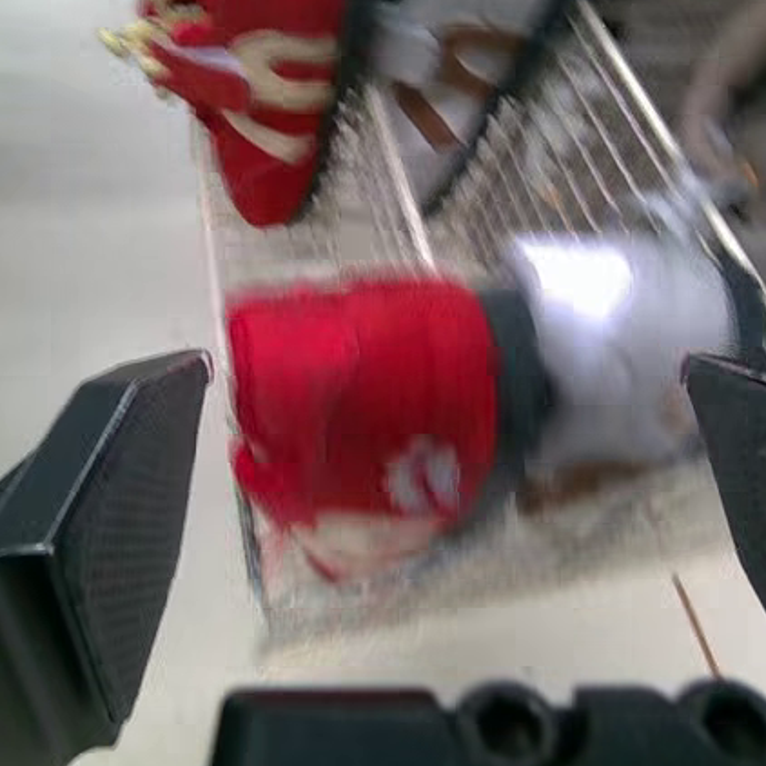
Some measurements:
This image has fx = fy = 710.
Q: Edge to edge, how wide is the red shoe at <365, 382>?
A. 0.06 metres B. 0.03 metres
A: A
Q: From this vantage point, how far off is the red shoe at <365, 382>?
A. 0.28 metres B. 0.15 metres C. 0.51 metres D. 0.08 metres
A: B
